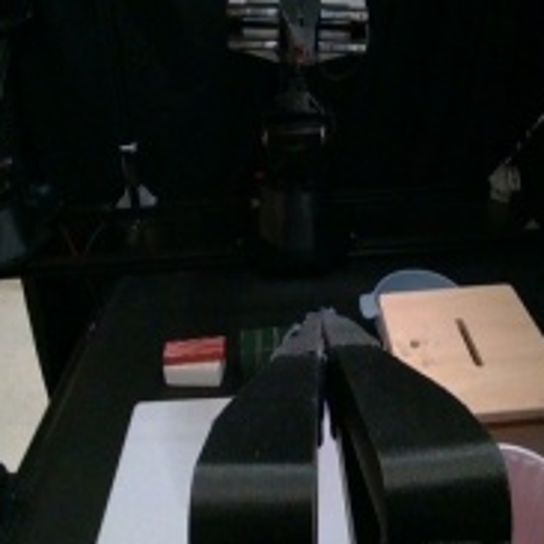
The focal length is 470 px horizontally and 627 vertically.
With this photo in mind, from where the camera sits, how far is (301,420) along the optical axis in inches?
3.34

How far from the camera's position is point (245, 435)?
3.20 inches

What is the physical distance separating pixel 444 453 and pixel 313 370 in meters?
0.035

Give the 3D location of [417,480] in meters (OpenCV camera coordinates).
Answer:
(0.023, 0.024, 0.071)

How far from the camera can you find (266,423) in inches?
3.32

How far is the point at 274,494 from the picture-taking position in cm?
7.1

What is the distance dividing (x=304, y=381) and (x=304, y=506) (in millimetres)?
29

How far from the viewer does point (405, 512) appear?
0.070 meters

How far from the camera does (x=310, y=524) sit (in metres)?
0.071

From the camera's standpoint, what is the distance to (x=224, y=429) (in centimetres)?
8.3

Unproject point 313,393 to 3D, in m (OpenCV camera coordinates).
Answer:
(0.008, 0.018, 0.093)

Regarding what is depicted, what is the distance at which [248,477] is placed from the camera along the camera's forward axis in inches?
2.87

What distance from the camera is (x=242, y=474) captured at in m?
0.073

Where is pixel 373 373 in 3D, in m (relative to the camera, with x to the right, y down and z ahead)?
(0.022, 0.016, 0.098)
